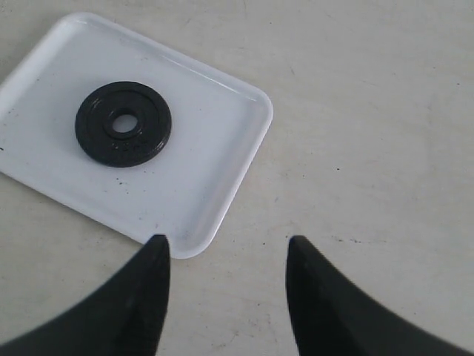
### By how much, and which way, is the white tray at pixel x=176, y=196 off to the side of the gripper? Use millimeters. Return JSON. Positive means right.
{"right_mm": -54}

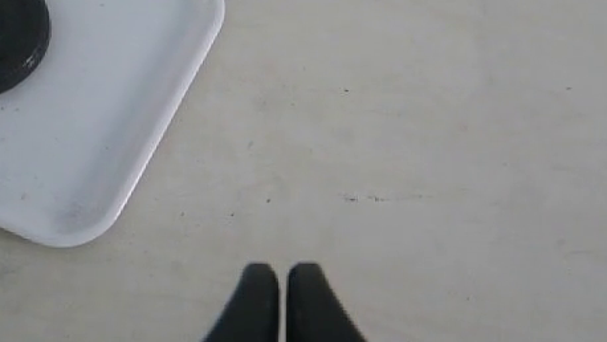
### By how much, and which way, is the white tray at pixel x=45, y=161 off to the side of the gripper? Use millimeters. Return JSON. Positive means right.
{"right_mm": -135}

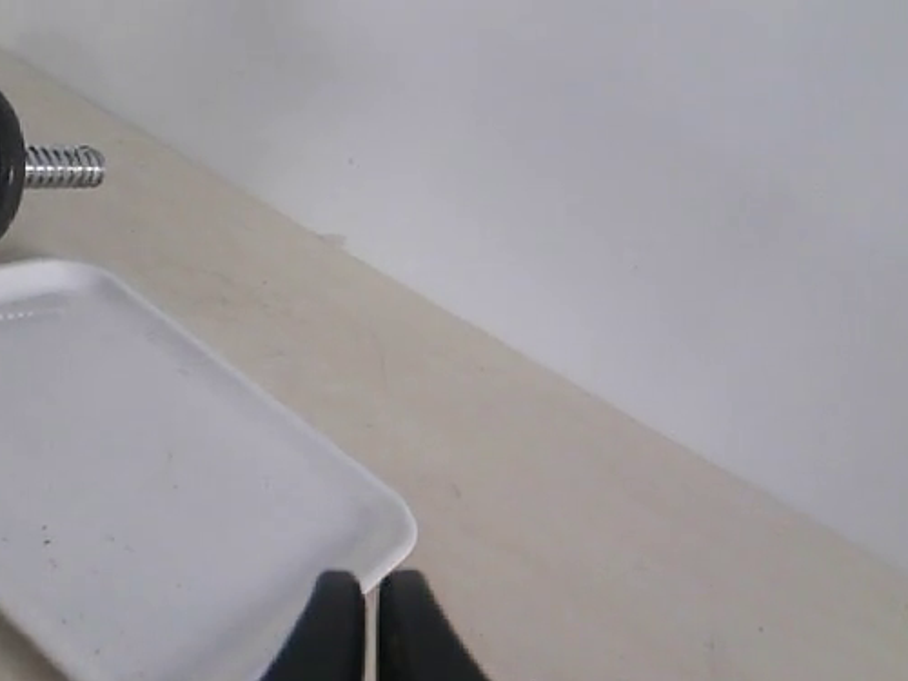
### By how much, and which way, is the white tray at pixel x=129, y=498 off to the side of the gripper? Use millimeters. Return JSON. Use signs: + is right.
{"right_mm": -107}

